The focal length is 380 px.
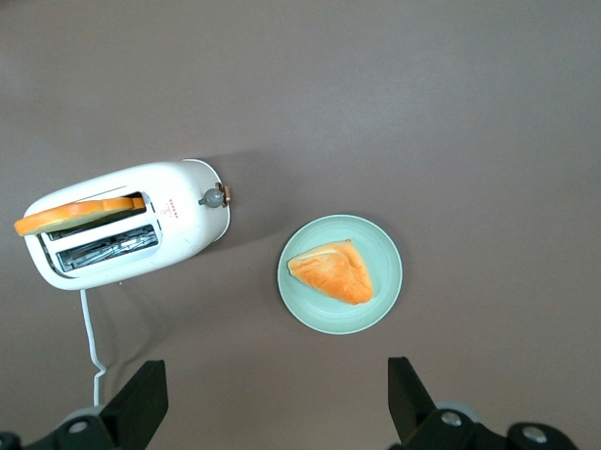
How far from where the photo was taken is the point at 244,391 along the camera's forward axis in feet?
2.193

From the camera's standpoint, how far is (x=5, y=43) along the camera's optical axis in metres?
0.579

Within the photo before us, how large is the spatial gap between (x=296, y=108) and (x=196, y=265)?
304mm

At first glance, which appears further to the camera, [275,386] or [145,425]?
[275,386]

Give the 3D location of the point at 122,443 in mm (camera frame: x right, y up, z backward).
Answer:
(-50, -62, -106)

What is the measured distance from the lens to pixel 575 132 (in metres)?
0.586

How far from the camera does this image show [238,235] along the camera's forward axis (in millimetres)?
622

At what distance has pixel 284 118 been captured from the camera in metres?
0.590

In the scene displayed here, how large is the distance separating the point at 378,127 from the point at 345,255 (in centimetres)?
20.8

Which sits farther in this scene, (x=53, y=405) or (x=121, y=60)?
(x=53, y=405)

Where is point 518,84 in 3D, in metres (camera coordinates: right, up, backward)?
(0.338, 0.218, -0.575)

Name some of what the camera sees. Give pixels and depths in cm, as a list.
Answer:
- small button (213, 198): 46.5 cm

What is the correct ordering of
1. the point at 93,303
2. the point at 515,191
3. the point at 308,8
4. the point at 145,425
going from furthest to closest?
the point at 93,303, the point at 515,191, the point at 308,8, the point at 145,425

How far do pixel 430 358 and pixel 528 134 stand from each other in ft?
1.333

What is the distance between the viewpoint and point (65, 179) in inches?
24.08

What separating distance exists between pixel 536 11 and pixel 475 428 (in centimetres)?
67.4

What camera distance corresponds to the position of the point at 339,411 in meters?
0.672

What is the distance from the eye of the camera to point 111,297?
643 millimetres
